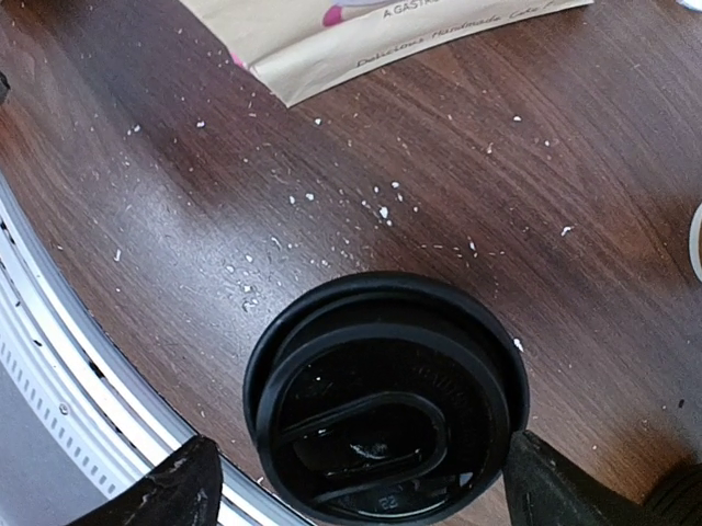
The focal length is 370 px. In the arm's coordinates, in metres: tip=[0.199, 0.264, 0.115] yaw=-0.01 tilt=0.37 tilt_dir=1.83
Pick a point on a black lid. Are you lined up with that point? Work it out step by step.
Black lid: pixel (386, 391)
Spot straight below the gripper: (362, 455)
Offset right in the image ~ 0.007 m
Offset up in the image ~ 0.021 m
Image right, in the arm's axes = (cos(yaw), sin(yaw)) = (cos(-0.01), sin(-0.01)) = (1.000, -0.010)
Image up, in the arm's axes = (-sin(yaw), cos(yaw)) = (0.010, 1.000)
Move = offset right * image right + offset up * image up = 0.007 * (1.000, -0.010) + 0.021 * (0.010, 1.000) = (0.007, 0.021) m
Target = tip + move = (0.199, 0.264) + (0.007, 0.021) = (0.206, 0.285) m
Distance to move = sqrt(0.007**2 + 0.021**2) = 0.022 m
Lined up (within 0.02 m)? 0.022 >= 0.02, so no
